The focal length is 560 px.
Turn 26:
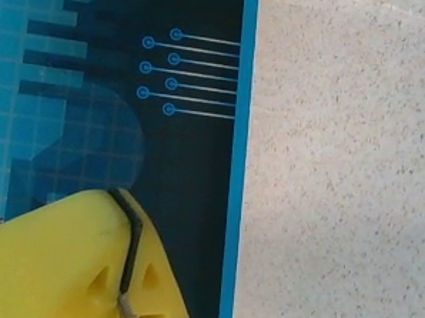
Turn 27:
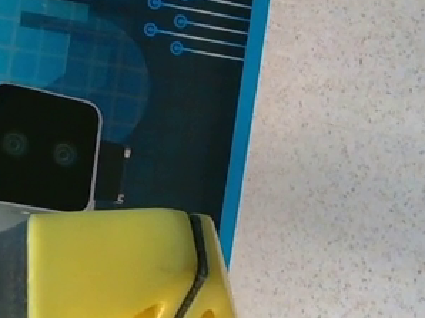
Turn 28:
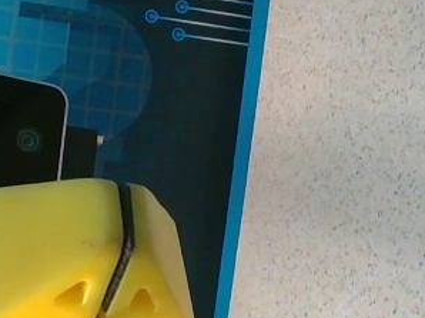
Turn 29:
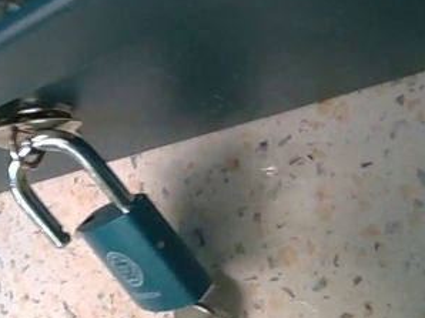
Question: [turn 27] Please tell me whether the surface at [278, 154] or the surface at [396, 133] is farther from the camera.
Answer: My answer is the surface at [278, 154].

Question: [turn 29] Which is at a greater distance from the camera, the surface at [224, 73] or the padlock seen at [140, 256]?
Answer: The padlock seen at [140, 256] is farther.

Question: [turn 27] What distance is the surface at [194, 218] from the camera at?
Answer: Close to 11.1 centimeters.

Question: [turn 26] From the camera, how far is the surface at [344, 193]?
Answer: Approximately 49.2 centimeters.

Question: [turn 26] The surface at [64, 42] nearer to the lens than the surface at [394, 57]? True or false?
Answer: false

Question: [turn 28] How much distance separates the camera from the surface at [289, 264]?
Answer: Around 56.1 centimeters.

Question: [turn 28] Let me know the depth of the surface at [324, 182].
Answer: About 51.5 centimeters.

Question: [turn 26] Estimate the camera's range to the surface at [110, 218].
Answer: Maybe 11.6 centimeters.

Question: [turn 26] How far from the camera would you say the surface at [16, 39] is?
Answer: Its depth is about 73.2 centimeters.

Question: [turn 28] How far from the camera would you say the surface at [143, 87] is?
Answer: I'd estimate 73.1 centimeters.

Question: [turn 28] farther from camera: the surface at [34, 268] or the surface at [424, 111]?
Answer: That's the surface at [424, 111].

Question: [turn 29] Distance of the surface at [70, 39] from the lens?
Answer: The surface at [70, 39] sits about 6.9 centimeters away.

